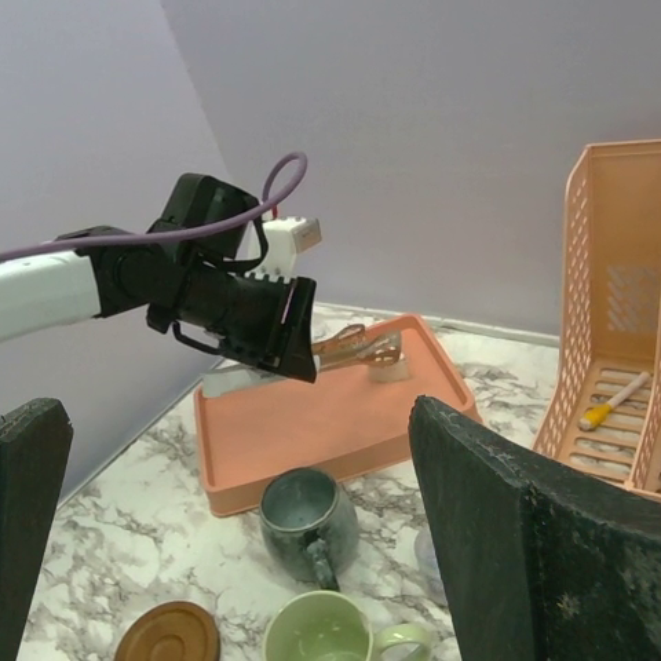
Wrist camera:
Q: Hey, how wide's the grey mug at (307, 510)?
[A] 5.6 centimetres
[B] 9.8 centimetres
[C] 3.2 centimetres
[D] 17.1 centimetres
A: [B]
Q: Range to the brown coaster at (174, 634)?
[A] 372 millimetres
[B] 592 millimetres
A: [B]
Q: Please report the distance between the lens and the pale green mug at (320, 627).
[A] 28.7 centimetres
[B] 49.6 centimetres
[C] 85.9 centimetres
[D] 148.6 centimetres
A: [B]
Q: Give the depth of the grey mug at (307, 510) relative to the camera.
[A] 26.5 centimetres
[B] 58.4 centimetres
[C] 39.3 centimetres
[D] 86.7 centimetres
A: [B]
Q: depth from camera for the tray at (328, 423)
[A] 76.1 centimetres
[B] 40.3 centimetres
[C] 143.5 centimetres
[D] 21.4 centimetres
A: [A]
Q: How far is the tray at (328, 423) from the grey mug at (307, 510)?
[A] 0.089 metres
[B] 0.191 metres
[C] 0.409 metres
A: [B]
